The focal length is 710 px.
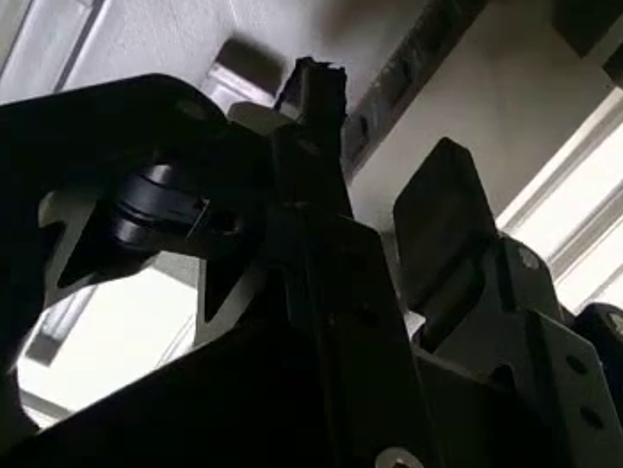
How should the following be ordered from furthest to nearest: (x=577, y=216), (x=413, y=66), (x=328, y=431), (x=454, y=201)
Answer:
(x=577, y=216)
(x=413, y=66)
(x=454, y=201)
(x=328, y=431)

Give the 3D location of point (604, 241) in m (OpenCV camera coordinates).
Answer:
(0.088, 0.002, 0.207)

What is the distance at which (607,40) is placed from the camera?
0.144 metres

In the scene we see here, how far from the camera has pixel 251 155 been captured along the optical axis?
0.360 feet

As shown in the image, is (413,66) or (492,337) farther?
(413,66)

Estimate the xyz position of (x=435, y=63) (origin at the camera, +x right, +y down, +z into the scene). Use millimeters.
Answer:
(27, -37, 147)

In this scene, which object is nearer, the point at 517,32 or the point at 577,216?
the point at 517,32

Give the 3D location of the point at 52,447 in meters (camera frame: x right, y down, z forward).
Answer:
(-0.022, 0.018, 0.064)

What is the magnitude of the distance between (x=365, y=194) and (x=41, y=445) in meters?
0.138

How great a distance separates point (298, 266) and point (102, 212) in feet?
0.097

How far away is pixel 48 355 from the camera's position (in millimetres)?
248

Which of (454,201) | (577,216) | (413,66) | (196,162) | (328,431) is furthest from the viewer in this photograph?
(577,216)

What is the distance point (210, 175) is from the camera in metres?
0.102

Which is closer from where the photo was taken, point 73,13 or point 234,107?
point 234,107

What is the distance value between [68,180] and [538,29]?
0.123 m

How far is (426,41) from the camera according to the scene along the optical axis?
156 millimetres

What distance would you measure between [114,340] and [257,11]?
0.126 meters

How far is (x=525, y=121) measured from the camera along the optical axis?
0.585 ft

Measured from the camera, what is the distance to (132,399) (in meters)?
0.071

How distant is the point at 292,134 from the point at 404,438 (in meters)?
0.062

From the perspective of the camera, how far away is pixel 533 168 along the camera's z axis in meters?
0.186

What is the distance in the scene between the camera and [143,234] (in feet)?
0.328

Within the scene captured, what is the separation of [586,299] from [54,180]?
18.1 centimetres
